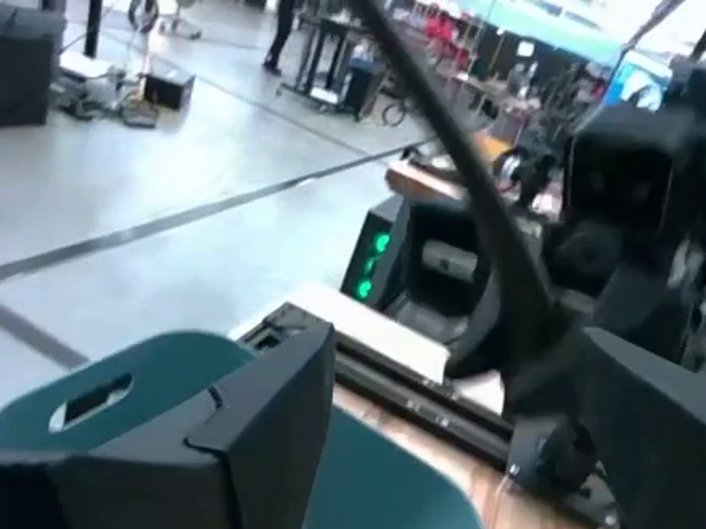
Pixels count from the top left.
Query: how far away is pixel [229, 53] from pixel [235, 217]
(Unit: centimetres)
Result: Roughly 330.8 centimetres.
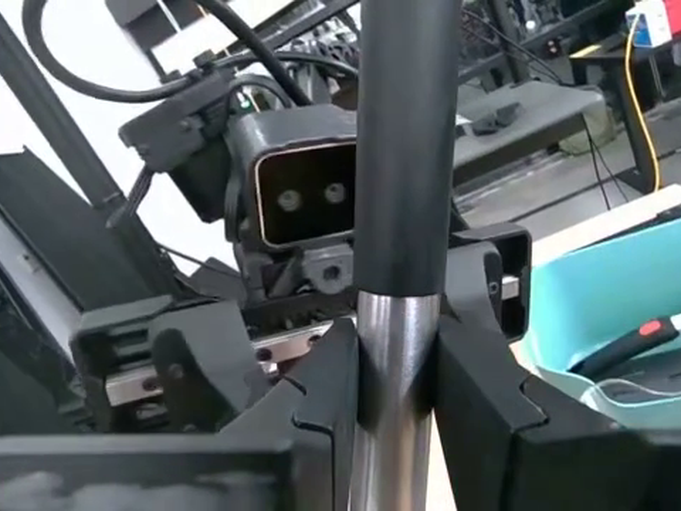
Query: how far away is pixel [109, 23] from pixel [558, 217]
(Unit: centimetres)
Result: Roughly 333.9 centimetres.
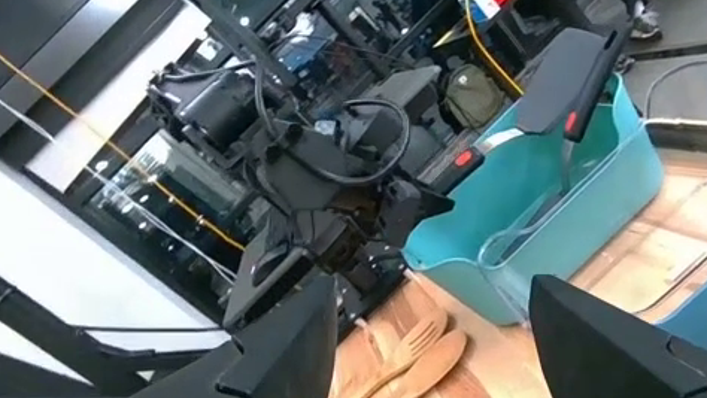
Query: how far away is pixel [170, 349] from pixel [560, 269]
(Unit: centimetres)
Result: Roughly 60.2 centimetres.
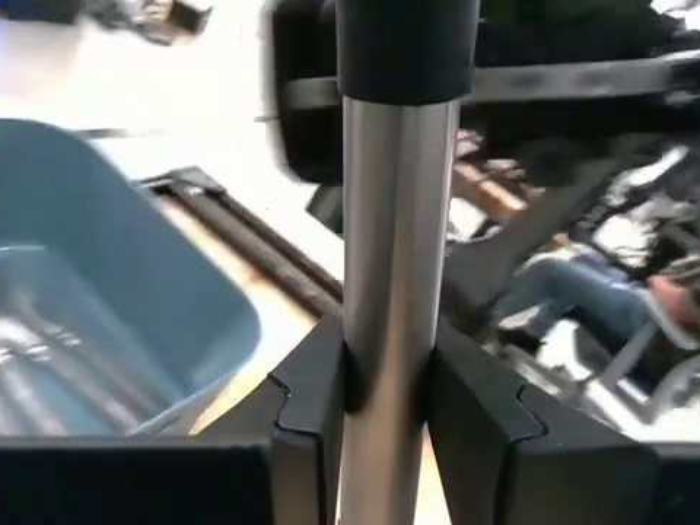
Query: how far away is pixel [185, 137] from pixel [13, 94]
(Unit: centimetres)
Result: Roughly 77.2 centimetres.
